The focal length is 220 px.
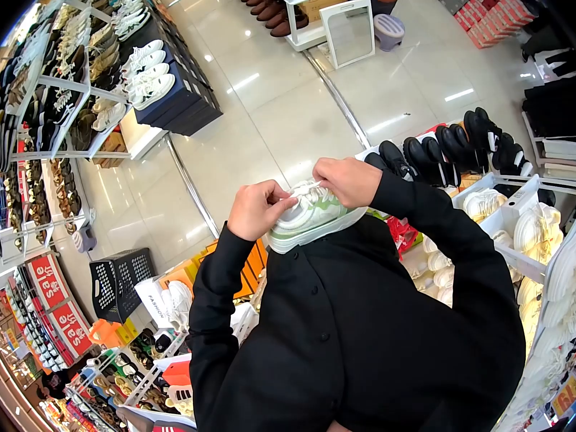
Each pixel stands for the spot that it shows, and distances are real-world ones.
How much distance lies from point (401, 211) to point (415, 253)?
75.2cm

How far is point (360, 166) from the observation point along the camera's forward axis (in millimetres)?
338

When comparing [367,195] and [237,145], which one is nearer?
[367,195]

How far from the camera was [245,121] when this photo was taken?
1.337m

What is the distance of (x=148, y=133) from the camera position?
138.7cm

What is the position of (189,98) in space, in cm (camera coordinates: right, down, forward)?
(-51.5, -62.6, 97.0)

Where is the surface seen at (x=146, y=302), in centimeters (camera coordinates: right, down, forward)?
(-84.2, 49.9, 105.1)

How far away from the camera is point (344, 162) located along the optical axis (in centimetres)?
34.3

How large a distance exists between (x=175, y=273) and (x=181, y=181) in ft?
2.435

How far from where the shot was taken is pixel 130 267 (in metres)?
1.265

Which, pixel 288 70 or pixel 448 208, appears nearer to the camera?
pixel 448 208

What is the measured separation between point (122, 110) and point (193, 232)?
1.009 metres

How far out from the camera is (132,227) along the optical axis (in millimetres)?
1693

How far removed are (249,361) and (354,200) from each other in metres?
0.280

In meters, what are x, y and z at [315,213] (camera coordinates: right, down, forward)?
(0.048, -0.005, 0.387)

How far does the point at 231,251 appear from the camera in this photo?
12.78 inches

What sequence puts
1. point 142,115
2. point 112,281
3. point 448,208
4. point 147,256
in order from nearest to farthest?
point 448,208 → point 142,115 → point 112,281 → point 147,256

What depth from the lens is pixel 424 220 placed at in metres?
0.305

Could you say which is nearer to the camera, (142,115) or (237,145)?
(142,115)

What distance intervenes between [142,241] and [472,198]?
2.270 m

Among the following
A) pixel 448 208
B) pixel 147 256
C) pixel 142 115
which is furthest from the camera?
pixel 147 256

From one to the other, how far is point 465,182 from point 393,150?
0.715 meters

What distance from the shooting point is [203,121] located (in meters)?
1.308
